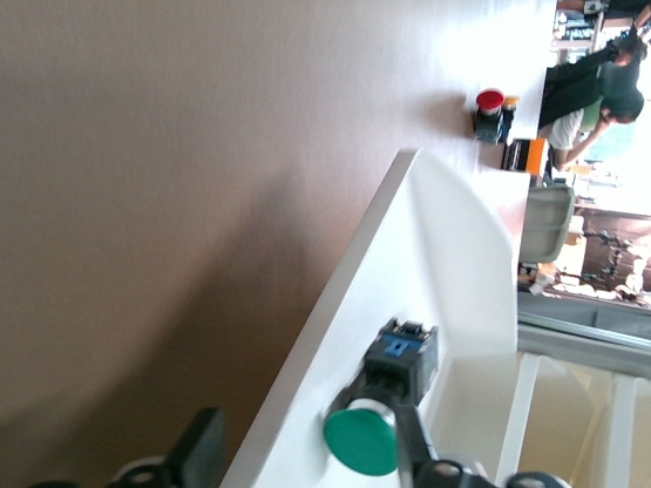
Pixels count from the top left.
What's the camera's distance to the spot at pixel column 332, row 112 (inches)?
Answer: ~12.8in.
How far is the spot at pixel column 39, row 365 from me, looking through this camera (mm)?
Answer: ~171mm.
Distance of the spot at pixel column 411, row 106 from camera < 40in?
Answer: Yes.
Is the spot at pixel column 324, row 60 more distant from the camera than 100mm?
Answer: Yes.
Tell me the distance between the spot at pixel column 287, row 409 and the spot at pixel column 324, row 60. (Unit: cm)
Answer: ~23.0cm.
